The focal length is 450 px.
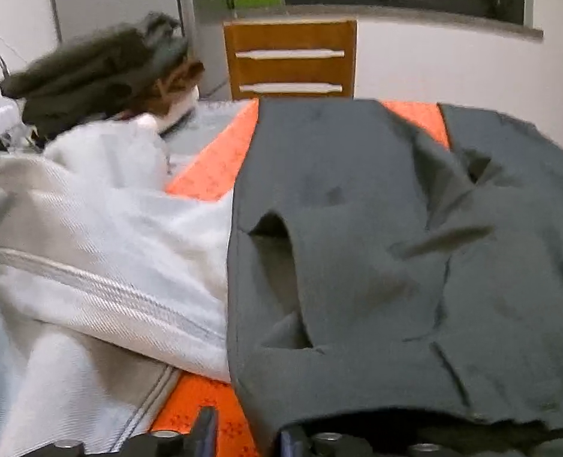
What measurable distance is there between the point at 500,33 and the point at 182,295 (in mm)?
2150

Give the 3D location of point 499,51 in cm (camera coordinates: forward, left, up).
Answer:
(184.7, -103.6, 88.1)

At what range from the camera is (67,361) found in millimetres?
198

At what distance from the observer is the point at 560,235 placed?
1.060ft

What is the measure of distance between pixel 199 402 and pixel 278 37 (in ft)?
4.358

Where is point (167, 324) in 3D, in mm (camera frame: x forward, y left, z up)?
(222, 59, -49)

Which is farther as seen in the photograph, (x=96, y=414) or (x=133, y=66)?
(x=133, y=66)

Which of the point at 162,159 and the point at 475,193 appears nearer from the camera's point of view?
the point at 475,193

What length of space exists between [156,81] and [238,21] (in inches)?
58.50

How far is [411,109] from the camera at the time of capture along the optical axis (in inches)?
29.35

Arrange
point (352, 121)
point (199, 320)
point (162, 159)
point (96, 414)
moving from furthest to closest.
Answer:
point (352, 121) > point (162, 159) > point (199, 320) > point (96, 414)

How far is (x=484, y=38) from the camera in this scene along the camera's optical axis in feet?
6.009

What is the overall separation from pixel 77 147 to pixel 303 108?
42.1cm

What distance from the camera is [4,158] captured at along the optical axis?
241 mm

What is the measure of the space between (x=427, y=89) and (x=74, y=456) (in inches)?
85.85

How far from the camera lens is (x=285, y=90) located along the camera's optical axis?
55.84 inches

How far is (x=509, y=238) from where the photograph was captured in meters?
0.324

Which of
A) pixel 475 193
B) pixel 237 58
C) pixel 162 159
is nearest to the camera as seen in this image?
pixel 475 193

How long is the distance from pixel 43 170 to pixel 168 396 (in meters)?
0.157

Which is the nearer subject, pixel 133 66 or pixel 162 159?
pixel 162 159

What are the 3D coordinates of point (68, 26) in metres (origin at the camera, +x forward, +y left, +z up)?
(1.399, 0.749, 0.781)

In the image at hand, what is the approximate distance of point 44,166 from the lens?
250 mm

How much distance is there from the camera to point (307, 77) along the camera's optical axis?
4.503ft
